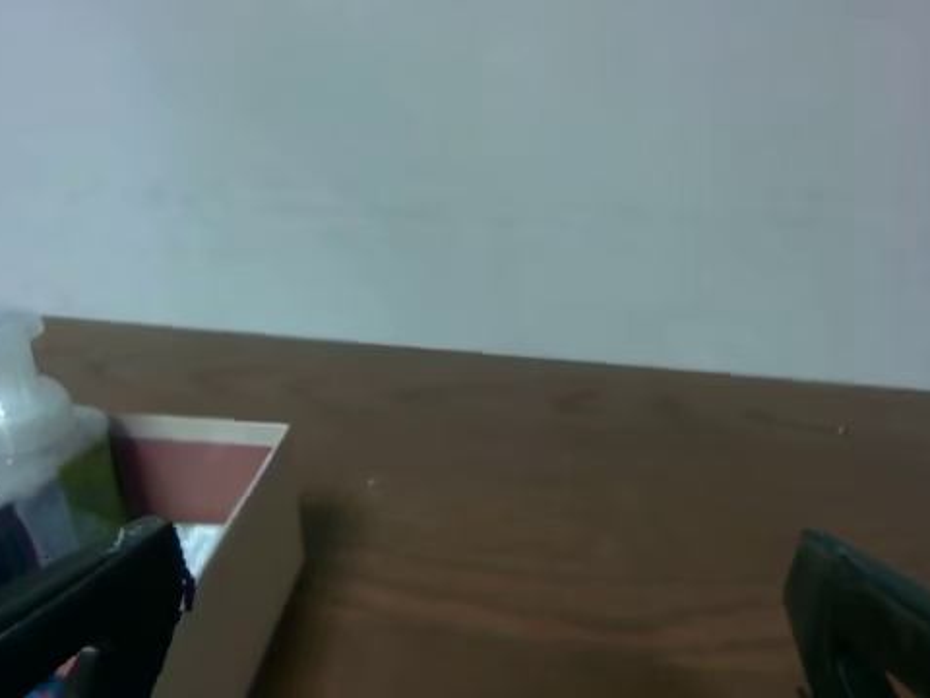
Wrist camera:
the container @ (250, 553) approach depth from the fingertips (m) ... 0.15
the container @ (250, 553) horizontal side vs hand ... left
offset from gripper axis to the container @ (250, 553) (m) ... 0.10 left and 0.13 down
